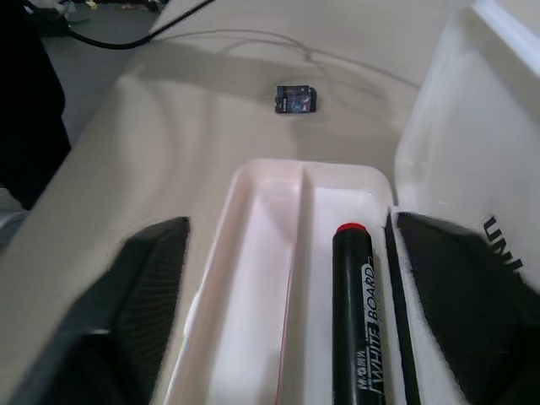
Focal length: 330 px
**please estimate depth for the cylinder at (x=353, y=312)
In mm, please. Reply in plain English.**
Depth: 127 millimetres.

**which is nearer, point (x=315, y=336) or point (x=166, y=36)
Reply in plain English.**
point (x=315, y=336)

**dist point (x=258, y=64) to the cylinder at (x=353, y=312)? In mm, please. Reply in plain English.**
approx 226 millimetres

